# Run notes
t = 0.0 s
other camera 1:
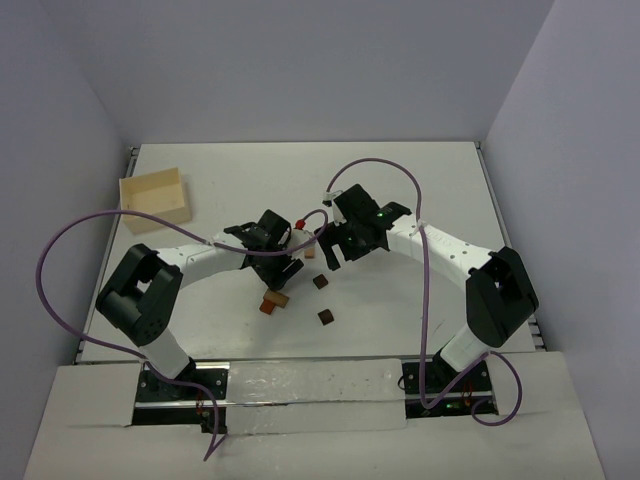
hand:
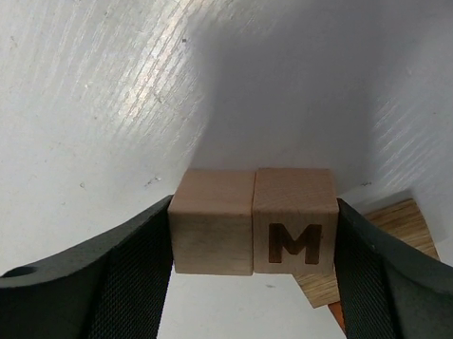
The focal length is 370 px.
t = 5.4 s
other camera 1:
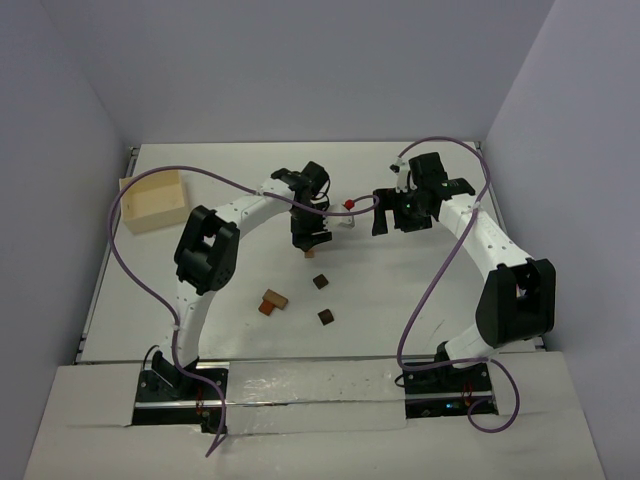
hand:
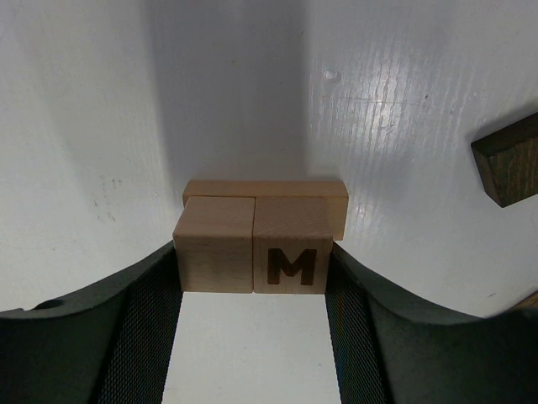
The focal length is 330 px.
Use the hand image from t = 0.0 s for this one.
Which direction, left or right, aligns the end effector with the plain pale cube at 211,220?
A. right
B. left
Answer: B
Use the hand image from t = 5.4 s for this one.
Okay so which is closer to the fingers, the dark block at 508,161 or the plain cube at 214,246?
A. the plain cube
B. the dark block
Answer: A
